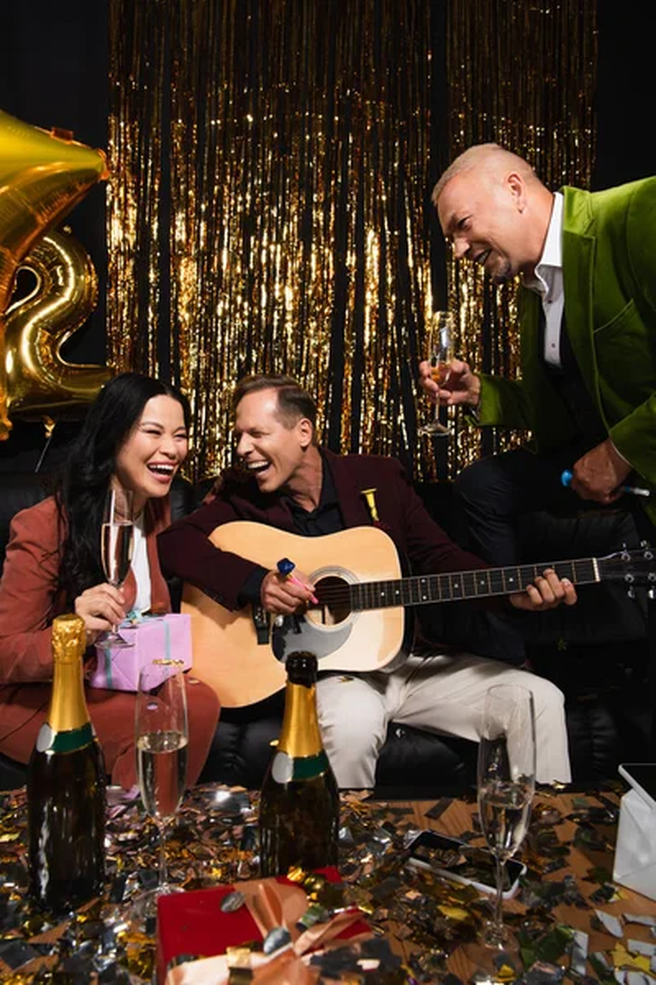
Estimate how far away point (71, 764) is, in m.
1.056
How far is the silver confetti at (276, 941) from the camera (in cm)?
78.4
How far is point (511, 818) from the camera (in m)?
0.961
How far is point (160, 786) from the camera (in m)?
1.012
